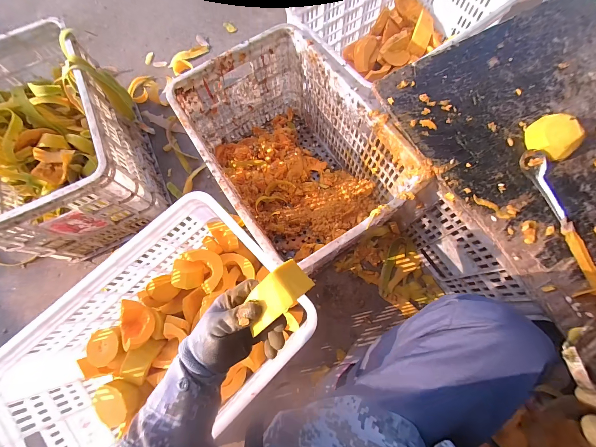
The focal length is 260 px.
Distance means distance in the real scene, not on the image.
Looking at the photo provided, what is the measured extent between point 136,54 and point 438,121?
1.157m

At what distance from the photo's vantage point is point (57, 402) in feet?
1.789

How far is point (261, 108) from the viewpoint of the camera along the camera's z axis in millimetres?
825

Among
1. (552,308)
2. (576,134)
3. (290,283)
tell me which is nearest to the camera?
(290,283)

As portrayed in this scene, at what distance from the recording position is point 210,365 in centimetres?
31.3

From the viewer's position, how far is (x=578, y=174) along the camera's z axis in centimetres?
49.8

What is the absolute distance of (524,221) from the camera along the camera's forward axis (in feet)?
1.532

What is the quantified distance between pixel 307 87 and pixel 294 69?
0.207 ft

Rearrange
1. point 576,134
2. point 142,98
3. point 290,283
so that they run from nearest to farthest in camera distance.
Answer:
point 290,283 → point 576,134 → point 142,98

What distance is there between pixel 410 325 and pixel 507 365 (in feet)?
0.381

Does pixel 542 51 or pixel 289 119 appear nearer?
pixel 542 51

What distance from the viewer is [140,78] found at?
97.8 cm

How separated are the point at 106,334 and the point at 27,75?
2.609 feet

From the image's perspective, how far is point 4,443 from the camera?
0.429 metres

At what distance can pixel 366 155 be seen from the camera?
2.197 feet

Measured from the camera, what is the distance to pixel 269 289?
30.7cm

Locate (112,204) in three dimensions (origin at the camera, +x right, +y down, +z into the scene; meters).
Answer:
(-0.451, -0.047, 0.641)

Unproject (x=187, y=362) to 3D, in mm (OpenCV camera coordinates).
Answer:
(-130, 164, 312)

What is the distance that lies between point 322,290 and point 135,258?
0.456m

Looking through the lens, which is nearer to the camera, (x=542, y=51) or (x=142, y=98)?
(x=542, y=51)

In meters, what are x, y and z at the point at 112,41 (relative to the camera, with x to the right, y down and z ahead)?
(-0.766, -0.754, 1.092)

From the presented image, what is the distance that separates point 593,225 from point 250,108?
0.818m

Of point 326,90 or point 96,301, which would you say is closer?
point 96,301
